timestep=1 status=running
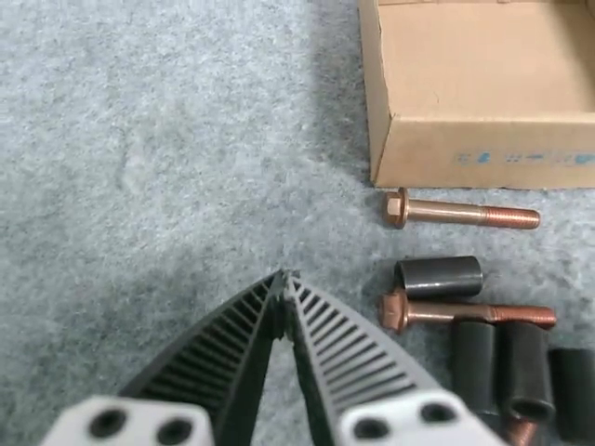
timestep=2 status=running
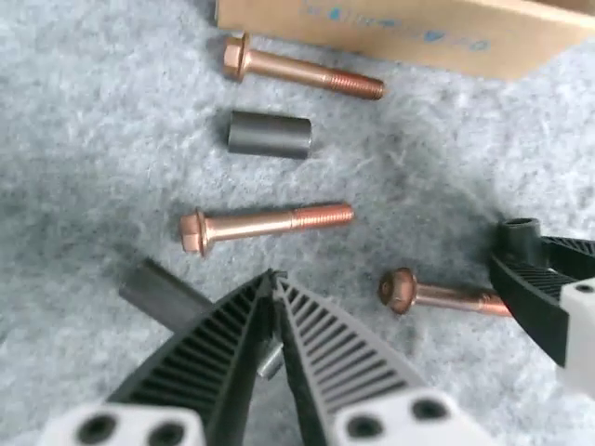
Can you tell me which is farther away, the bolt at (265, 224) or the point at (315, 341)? The bolt at (265, 224)
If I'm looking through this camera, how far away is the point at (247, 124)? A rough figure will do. 17 cm
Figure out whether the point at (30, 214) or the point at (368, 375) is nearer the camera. The point at (368, 375)
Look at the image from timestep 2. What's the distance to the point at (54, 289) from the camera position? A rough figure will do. 16 cm
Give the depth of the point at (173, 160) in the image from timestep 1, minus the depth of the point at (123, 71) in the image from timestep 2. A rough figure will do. 5 cm
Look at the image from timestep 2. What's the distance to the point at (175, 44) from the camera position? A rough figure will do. 18 cm
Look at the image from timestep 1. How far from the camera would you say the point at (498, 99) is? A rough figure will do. 24 cm
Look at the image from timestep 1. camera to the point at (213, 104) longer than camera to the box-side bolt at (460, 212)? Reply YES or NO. YES
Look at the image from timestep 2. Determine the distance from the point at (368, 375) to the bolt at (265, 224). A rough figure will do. 9 cm
